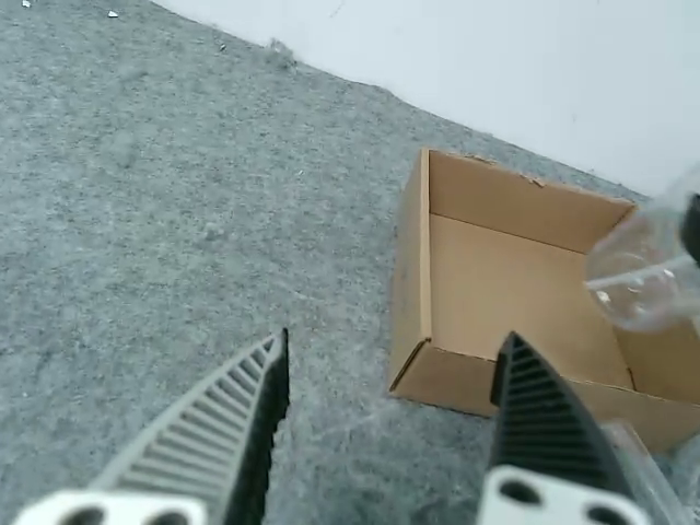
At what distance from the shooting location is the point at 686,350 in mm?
254

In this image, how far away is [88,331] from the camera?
0.222m

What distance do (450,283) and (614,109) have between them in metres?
0.240

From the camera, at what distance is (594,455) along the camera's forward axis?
0.082m

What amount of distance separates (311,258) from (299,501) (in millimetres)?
132

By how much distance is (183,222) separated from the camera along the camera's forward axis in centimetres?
28.2

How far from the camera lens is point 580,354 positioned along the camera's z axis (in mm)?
294

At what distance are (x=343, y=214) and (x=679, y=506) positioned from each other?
23.3cm

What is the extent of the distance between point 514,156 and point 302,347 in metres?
0.304

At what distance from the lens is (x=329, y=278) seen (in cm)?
27.4

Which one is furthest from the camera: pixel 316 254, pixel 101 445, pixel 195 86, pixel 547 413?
pixel 195 86

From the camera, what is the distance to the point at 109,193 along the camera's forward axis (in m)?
0.287

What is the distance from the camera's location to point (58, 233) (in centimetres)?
25.4

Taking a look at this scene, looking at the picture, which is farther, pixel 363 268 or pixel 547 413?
pixel 363 268

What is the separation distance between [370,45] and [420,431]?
1.187 ft

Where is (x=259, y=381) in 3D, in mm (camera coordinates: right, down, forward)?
(-19, 24, 103)

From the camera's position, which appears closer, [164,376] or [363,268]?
[164,376]

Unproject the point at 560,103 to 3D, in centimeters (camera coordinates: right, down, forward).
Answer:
(18.3, -14.2, 43.0)

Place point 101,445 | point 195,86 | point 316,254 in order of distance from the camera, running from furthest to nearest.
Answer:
point 195,86, point 316,254, point 101,445

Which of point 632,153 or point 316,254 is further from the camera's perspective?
point 632,153

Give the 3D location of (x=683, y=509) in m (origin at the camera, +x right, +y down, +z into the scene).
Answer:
(0.149, 0.108, 0.219)

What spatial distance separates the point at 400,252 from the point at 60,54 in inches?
11.89

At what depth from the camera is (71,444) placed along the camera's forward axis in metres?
0.194
